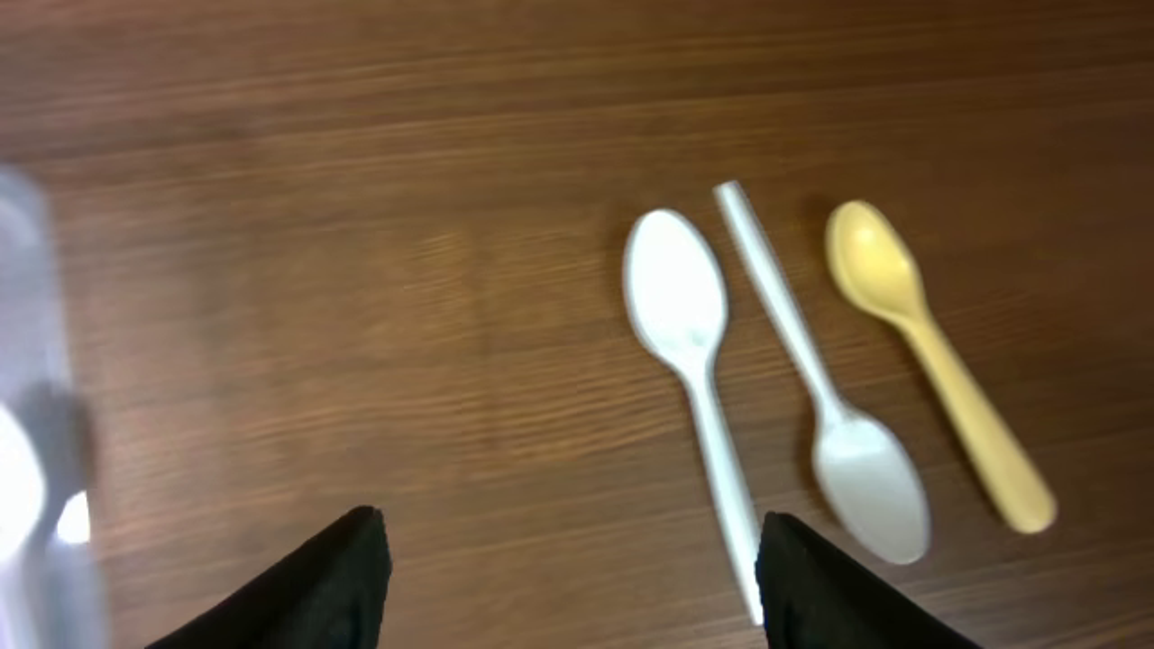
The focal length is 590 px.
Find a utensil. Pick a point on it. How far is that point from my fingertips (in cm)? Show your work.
Where the fingertips would meet: pixel (570, 537), depth ≈ 9.5 cm
Utensil: pixel (871, 260), depth ≈ 24.4 cm
Forward = object depth - fingertip depth = 24.4 - 9.5 = 14.9 cm
Right of the fingertips ≈ 12.6 cm
Down from the fingertips ≈ -6.1 cm
Distance = sqrt(forward^2 + right^2 + down^2) = sqrt(14.9^2 + 12.6^2 + (-6.1)^2) = 20.4 cm
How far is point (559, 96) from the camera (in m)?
0.248
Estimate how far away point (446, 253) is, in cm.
23.4
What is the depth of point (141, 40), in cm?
23.0
